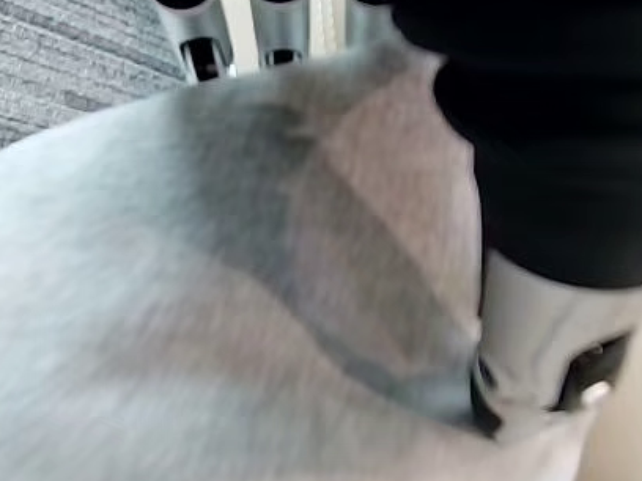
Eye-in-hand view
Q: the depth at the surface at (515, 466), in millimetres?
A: 107 mm
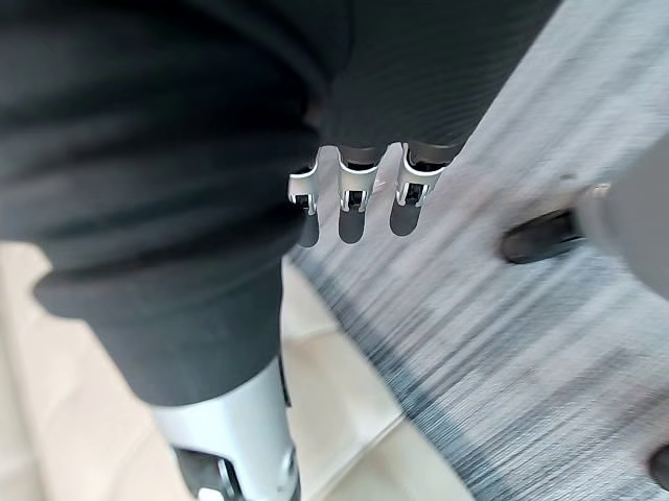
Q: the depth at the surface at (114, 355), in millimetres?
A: 65 mm
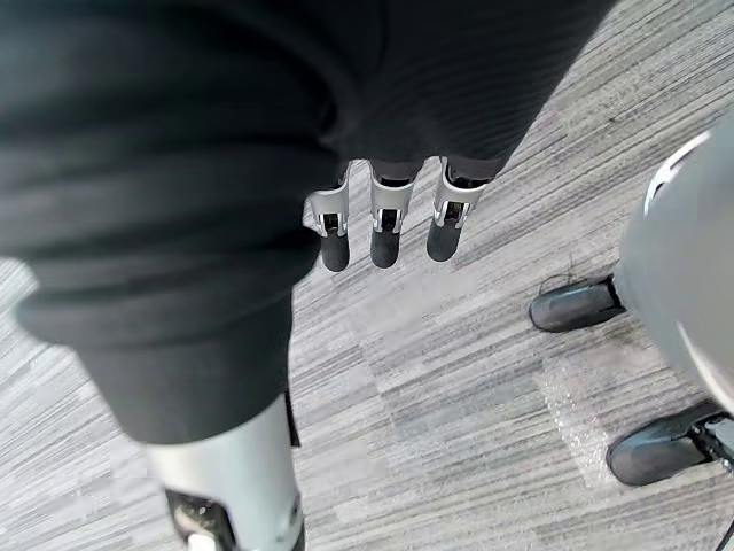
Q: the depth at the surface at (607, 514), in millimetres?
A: 488 mm
